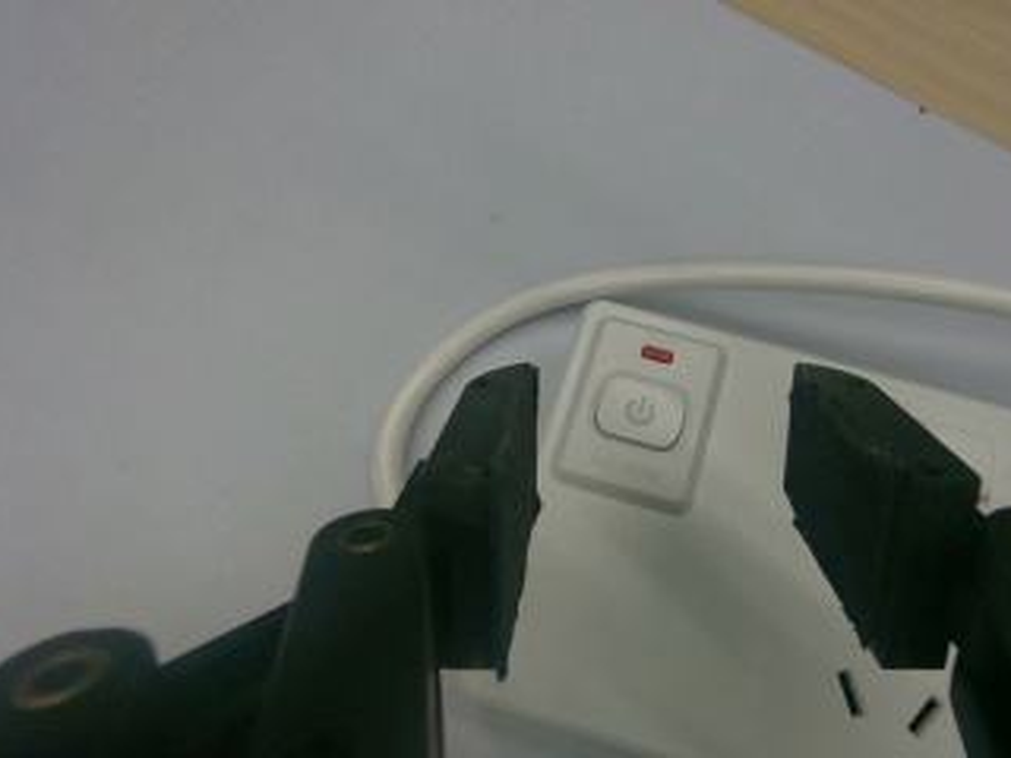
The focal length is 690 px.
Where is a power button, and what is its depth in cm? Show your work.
Location: (642, 409)
Opposite edges: (598, 401), (681, 422)
Size in pixels = √((681 − 598)² + (422 − 401)²) = 86 px
Physical size ≈ 1.8 cm
Depth = focal length × physical size / size in pixels = 690 × 1.8 / 86 = 14.4 cm
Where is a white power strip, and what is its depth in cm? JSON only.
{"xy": [684, 652], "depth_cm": 12.7}
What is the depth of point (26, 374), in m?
0.17
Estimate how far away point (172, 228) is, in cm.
18.8
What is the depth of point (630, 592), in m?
0.13
